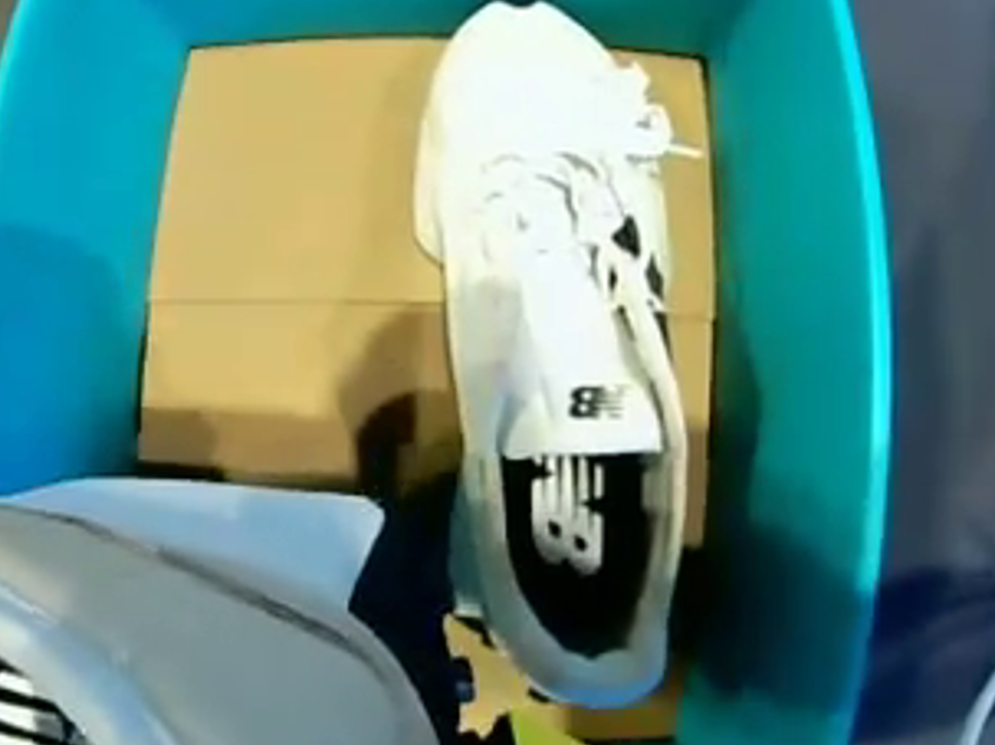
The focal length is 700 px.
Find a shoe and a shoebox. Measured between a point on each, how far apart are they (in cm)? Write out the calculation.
Shoe: pixel (543, 146), depth: about 23.0 cm
Shoebox: pixel (244, 14), depth: about 28.5 cm
Offset in the image plane: about 17.2 cm
Depth offset = 28.5 - 23.0 = 5.5 cm
Straight-line distance = sqrt(offset in the image plane^2 + depth offset^2) = sqrt(17.2^2 + 5.5^2) = 18.1 cm
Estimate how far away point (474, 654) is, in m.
0.320
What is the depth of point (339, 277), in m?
0.317
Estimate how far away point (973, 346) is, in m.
0.319
